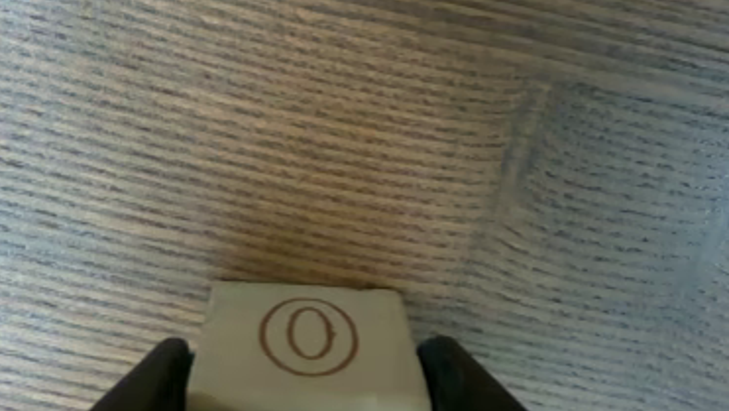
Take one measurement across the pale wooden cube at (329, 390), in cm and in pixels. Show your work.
Actual size ≈ 3.0 cm
Edge pixels: (187, 390), (425, 390)
Size in pixels = 425 - 187 = 238 px
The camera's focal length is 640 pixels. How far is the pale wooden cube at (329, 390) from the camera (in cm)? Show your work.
Depth = focal length × actual size / size in pixels = 640 × 3.0 / 238 = 8.1 cm
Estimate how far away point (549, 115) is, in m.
0.10
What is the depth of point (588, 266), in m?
0.10
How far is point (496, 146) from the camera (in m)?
0.10
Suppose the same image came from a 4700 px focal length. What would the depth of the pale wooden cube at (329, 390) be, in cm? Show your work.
Depth = focal length × actual size / size in pixels = 4700 × 3.0 / 238 = 59.2 cm
